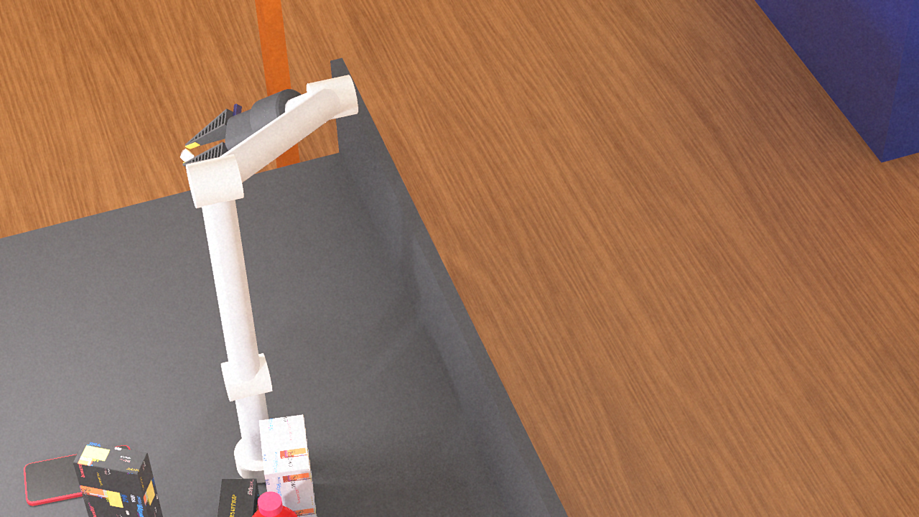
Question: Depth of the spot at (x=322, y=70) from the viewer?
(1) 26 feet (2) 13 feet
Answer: (2)

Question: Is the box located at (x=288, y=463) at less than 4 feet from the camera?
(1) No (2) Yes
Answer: (1)

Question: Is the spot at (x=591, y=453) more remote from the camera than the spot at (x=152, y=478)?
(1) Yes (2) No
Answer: (1)

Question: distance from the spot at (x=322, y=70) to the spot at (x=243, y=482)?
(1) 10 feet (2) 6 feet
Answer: (2)

